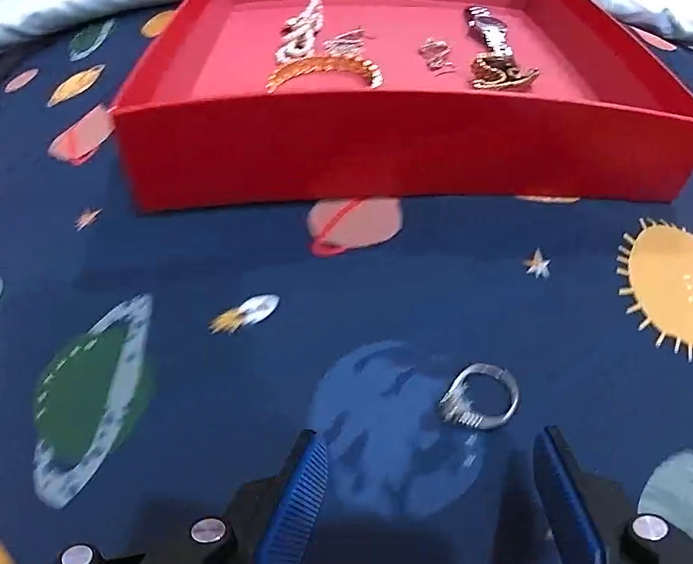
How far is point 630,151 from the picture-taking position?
0.163m

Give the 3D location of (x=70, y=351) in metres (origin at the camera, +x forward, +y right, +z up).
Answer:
(0.145, -0.098, -0.022)

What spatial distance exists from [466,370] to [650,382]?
0.220ft

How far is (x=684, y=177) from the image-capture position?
172 mm

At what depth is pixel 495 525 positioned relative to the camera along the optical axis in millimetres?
112

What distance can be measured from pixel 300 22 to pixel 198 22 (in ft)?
0.210

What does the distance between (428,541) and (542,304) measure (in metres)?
0.089

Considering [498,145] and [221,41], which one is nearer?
[498,145]

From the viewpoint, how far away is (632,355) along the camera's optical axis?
14.2 cm

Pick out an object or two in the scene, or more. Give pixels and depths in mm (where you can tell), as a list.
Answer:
- silver ring (480, 408)
- gold bracelet (324, 65)
- watch (490, 32): 271 mm
- pearl string (305, 28)
- red tray (413, 163): 170 mm

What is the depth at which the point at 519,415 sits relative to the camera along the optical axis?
0.430 feet

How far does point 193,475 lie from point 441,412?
7.4 cm

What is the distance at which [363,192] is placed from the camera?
181 millimetres

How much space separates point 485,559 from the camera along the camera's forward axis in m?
0.107

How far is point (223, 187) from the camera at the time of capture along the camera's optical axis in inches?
6.83

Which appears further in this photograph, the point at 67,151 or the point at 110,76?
the point at 110,76

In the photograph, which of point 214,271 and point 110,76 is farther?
point 110,76

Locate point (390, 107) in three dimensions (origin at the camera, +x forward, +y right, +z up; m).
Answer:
(0.149, 0.013, 0.058)
